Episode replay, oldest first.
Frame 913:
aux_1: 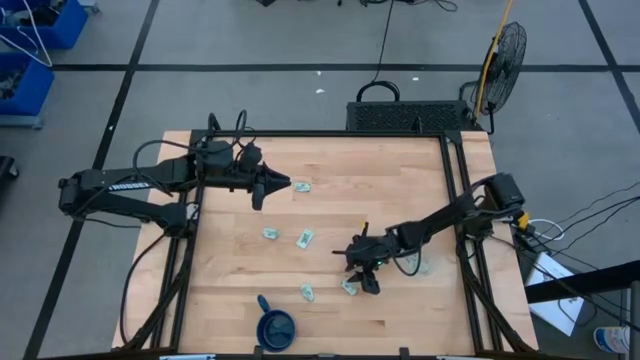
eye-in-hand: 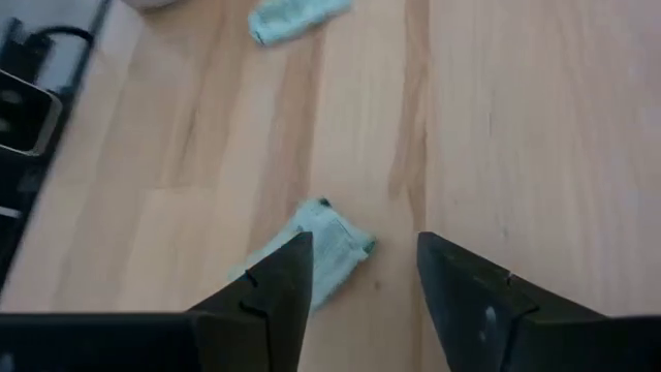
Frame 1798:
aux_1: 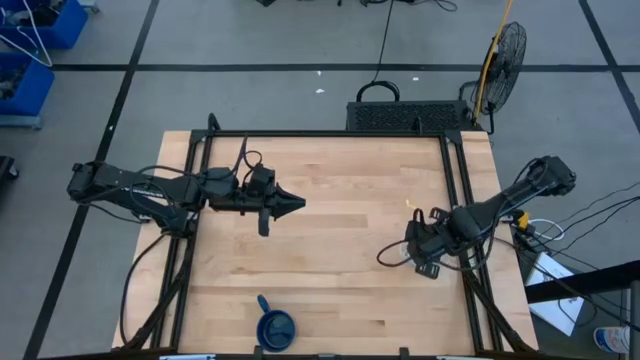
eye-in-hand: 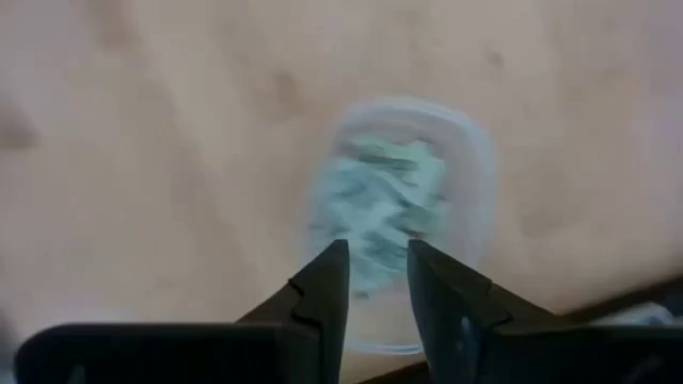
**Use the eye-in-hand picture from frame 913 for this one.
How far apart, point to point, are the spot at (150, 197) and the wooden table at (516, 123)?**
17.2 centimetres.

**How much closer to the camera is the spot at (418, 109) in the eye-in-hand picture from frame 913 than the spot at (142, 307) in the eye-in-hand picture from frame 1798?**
12.0 centimetres.

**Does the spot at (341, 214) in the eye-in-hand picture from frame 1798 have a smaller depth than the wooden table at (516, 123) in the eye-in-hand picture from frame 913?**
No.

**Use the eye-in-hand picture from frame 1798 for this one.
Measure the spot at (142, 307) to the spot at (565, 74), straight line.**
33.5 centimetres.

